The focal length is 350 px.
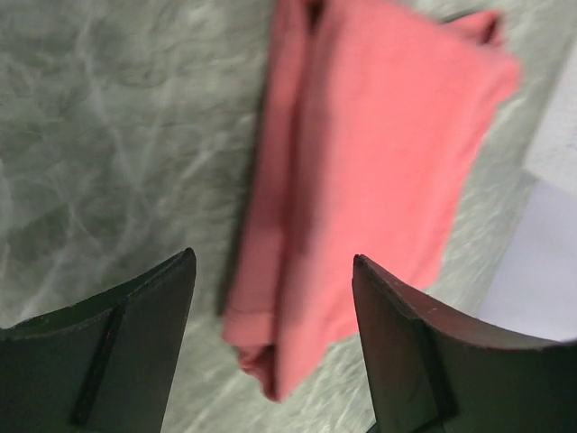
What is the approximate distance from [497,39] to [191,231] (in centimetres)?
25.7

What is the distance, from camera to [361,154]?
0.166 m

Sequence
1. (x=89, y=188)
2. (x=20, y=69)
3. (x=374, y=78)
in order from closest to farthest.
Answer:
(x=20, y=69), (x=89, y=188), (x=374, y=78)

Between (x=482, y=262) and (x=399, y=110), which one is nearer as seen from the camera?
(x=399, y=110)

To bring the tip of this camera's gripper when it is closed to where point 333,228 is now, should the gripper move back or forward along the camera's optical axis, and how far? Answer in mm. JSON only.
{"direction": "forward", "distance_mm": 20}

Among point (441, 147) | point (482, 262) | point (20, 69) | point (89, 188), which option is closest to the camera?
point (20, 69)

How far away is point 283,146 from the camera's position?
0.516ft

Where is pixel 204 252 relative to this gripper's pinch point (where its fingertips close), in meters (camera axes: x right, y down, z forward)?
(-0.034, -0.002, 0.020)

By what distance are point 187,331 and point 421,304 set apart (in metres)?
0.132

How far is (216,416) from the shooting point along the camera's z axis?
23.6cm

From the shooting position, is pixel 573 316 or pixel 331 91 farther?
pixel 573 316

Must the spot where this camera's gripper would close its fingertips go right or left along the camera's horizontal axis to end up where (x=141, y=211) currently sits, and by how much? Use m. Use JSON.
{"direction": "left", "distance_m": 0.052}

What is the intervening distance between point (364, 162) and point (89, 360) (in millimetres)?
138

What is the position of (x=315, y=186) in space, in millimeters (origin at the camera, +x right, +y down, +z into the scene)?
(12, -14, 155)

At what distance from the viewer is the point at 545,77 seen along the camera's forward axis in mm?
419

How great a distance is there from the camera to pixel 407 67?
164 mm

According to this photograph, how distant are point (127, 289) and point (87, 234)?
0.141 ft

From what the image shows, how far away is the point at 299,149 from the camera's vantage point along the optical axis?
15.3 cm

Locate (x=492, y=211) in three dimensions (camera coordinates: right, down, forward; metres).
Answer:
(0.296, -0.010, 0.504)

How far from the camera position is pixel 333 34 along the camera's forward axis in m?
0.133

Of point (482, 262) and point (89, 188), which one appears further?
point (482, 262)

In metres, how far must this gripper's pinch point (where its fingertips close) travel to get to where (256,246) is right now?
0.023

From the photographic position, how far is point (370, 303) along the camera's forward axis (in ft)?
0.385

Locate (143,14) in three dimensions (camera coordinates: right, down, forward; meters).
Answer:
(-0.046, -0.065, 0.112)

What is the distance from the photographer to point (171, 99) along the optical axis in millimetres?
129

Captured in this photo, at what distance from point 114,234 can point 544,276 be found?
0.808 meters

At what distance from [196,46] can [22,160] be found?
0.069 m
